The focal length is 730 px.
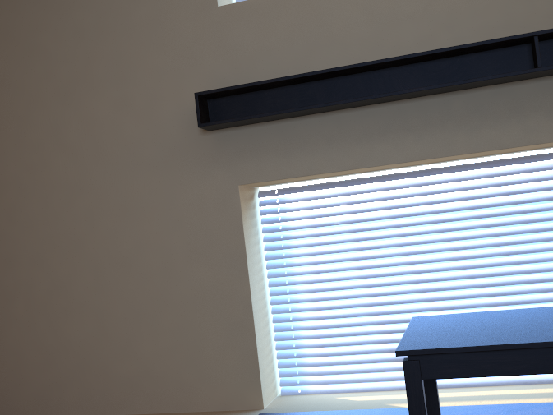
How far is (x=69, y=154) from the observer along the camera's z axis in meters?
4.85

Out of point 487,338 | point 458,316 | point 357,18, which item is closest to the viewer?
point 487,338

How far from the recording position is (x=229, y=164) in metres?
4.57

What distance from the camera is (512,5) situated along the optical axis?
13.7 feet

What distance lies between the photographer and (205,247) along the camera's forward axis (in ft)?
15.1

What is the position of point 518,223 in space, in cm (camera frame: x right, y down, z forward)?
(146, 9, 447)

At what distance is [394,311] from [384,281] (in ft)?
0.64

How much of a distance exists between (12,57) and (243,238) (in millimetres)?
2081

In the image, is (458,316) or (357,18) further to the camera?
(357,18)

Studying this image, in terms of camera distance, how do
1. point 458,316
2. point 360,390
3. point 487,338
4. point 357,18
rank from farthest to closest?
1. point 360,390
2. point 357,18
3. point 458,316
4. point 487,338

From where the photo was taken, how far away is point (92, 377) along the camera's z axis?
480 centimetres

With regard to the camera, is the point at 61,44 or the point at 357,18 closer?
the point at 357,18

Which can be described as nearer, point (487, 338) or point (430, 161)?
point (487, 338)

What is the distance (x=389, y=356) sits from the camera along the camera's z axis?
4.68 metres

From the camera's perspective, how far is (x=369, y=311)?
471 centimetres

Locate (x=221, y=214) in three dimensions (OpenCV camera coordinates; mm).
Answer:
(-348, 47, 4581)

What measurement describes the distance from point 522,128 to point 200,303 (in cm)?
218

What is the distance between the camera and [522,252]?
14.7 feet

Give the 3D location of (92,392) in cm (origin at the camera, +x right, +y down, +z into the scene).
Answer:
(-123, 123, 480)

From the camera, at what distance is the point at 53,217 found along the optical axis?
192 inches

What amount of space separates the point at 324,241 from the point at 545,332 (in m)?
2.20

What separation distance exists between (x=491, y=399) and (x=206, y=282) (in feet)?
5.95

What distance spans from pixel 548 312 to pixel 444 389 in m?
1.53
